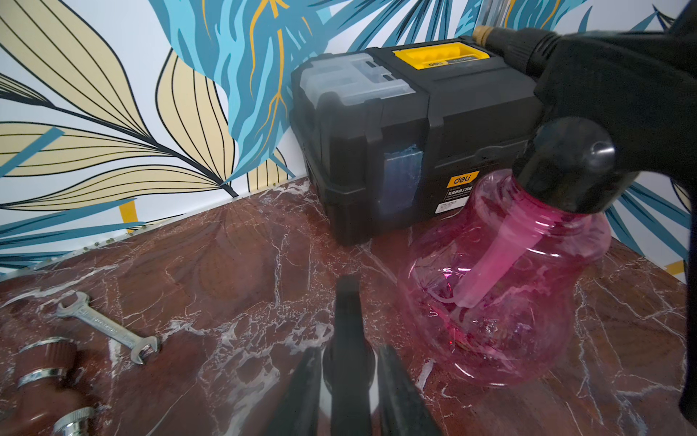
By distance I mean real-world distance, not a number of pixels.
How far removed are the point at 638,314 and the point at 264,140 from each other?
55.4cm

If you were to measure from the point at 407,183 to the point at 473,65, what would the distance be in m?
0.17

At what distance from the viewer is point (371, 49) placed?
1.121ft

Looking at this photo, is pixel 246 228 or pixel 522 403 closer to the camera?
pixel 522 403

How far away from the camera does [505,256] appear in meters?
0.16

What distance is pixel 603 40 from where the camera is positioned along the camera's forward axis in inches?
4.11

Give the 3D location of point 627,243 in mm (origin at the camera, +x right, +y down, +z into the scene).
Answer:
(466, 41, 406)

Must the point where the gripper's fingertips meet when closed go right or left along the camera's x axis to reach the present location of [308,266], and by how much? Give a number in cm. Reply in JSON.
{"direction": "left", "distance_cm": 5.4}

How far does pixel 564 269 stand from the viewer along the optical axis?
14.7 cm

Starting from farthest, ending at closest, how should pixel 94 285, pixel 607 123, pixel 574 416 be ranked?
pixel 94 285 → pixel 574 416 → pixel 607 123

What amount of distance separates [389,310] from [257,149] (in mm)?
322

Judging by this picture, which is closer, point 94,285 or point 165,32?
point 165,32

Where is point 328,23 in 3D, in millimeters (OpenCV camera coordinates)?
(-29, -266, 359)

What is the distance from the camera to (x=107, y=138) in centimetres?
31.4

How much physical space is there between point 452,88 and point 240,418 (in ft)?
1.23

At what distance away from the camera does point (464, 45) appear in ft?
1.20

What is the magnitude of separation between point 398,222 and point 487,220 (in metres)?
0.18

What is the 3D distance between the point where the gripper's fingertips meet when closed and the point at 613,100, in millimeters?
150

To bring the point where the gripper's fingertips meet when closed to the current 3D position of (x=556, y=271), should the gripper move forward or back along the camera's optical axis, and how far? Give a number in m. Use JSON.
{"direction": "forward", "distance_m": 0.055}

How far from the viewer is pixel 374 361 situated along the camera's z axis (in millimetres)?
112

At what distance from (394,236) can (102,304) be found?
1.261 ft

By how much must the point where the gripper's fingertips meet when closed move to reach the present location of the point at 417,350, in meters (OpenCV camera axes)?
(0.075, 0.086, 0.170)

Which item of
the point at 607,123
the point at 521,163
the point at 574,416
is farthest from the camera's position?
the point at 574,416

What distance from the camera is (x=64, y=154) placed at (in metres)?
0.30

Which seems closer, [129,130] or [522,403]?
[522,403]

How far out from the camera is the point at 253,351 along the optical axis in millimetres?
266

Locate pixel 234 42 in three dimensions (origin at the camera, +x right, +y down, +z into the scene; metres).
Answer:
(-0.149, -0.214, 0.320)
